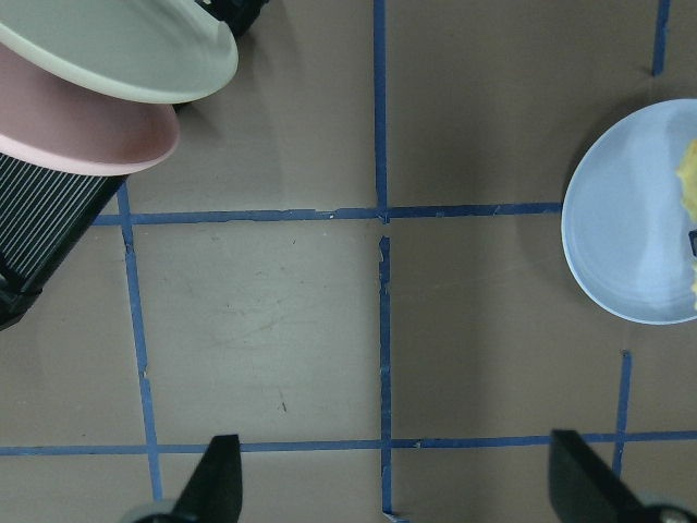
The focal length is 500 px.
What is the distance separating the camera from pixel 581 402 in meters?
0.51

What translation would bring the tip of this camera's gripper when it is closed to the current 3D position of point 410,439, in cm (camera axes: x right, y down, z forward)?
(4.8, 12.4, 36.1)

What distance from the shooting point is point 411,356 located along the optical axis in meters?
0.50

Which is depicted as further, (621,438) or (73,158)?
(621,438)

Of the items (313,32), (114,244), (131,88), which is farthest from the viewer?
(114,244)

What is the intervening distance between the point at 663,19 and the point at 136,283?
53.3 cm

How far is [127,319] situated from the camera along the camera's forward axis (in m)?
0.49

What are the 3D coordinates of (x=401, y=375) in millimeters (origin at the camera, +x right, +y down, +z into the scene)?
(50, 112, 506)

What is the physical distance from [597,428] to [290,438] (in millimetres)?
316

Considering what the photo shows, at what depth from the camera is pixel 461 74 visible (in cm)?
44.5

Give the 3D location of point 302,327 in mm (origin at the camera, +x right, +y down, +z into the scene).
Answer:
(-48, 63, 495)

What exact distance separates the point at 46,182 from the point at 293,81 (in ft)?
0.77

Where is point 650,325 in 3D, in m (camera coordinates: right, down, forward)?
(0.294, 0.061, 0.495)

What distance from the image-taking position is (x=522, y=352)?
501 millimetres

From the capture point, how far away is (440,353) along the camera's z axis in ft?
1.64

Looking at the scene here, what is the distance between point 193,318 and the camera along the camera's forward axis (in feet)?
1.62

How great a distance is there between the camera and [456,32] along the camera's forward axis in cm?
43.8

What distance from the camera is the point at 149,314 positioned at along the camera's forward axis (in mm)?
492

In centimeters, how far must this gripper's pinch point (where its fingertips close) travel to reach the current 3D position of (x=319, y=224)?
33.0

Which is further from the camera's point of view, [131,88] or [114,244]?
[114,244]

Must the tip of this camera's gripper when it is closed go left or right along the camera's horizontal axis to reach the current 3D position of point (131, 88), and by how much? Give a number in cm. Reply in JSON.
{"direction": "left", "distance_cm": 14.1}

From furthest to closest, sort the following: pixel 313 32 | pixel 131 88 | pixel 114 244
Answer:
pixel 114 244, pixel 313 32, pixel 131 88

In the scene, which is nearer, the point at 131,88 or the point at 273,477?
the point at 131,88

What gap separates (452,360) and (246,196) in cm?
25.5

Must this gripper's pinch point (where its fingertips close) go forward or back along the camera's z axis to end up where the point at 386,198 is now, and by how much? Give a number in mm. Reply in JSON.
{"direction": "forward", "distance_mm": 308}

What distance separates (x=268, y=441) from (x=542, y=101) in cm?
42.2

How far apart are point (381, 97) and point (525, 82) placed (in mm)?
128
